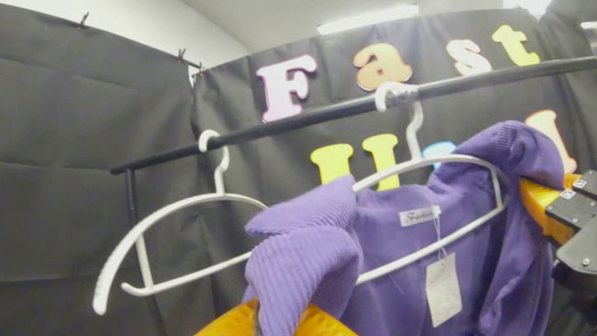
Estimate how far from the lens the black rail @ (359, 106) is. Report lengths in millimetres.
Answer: From where the picture was taken, the black rail @ (359, 106) is about 289 millimetres away.
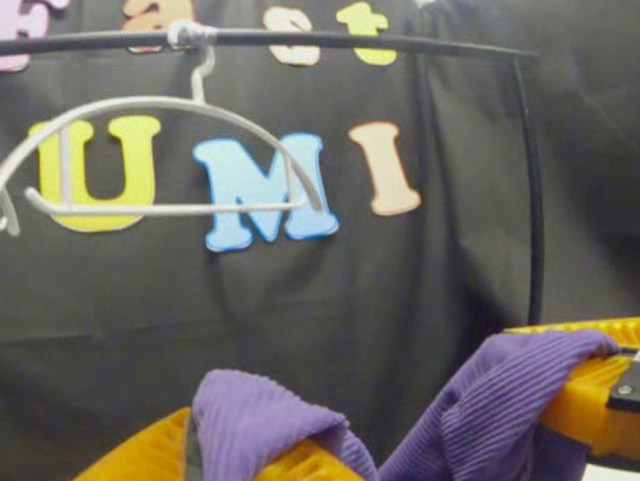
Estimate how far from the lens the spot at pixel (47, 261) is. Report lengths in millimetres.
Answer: From where the picture was taken, the spot at pixel (47, 261) is about 806 millimetres away.
